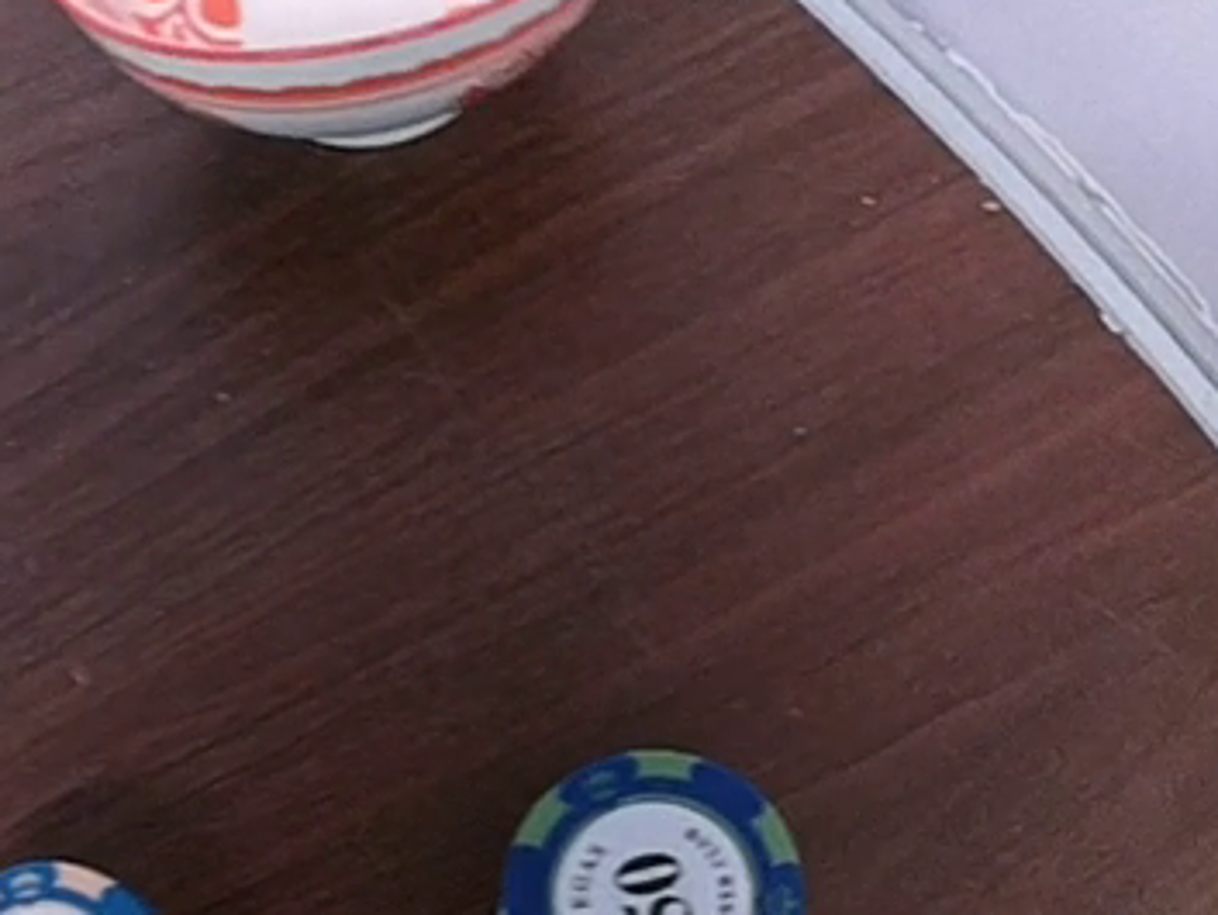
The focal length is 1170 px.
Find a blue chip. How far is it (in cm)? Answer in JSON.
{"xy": [657, 878], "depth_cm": 14.9}
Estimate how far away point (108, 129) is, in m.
0.237
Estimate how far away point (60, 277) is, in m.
0.219
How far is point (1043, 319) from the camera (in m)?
0.214
